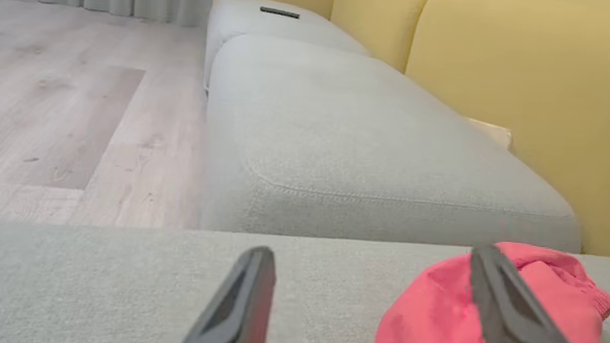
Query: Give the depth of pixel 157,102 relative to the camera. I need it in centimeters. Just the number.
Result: 193.5
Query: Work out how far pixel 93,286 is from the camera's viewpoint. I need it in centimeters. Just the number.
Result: 33.8
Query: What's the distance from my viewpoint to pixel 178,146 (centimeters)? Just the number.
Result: 158.6
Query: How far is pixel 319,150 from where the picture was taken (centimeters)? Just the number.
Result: 72.2
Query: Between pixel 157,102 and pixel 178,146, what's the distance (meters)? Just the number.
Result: 0.418
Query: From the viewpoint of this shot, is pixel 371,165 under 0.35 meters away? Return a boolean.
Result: False
